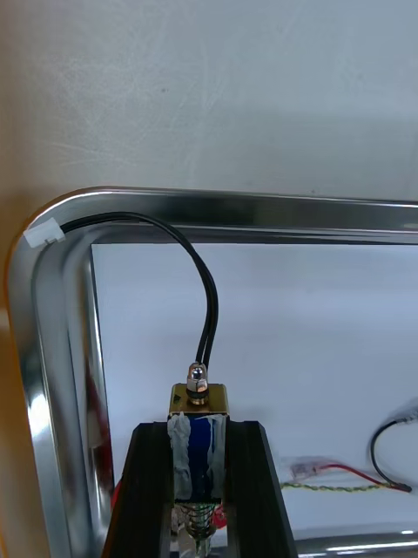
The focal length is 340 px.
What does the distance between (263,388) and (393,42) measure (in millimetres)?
166

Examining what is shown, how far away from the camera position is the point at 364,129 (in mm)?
142

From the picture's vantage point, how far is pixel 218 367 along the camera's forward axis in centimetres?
17.6

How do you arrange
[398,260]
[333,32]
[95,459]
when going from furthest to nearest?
1. [95,459]
2. [398,260]
3. [333,32]

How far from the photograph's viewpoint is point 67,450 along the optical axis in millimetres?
158

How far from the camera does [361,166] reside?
0.147m

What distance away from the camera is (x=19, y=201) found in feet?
0.461

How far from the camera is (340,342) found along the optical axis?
177 millimetres

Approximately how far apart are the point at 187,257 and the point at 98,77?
79 millimetres

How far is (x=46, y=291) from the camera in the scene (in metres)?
0.130

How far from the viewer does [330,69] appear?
13.3 centimetres

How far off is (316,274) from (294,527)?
0.185m

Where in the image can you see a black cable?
(206, 289)

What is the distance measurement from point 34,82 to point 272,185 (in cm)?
10.1

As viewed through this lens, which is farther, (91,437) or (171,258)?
(91,437)

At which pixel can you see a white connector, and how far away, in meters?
(43, 234), 0.116 meters

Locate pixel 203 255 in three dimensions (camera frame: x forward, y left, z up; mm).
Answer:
(153, -1, 7)

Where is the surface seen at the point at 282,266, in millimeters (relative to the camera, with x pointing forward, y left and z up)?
(159, -38, 2)

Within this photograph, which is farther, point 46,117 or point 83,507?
point 83,507
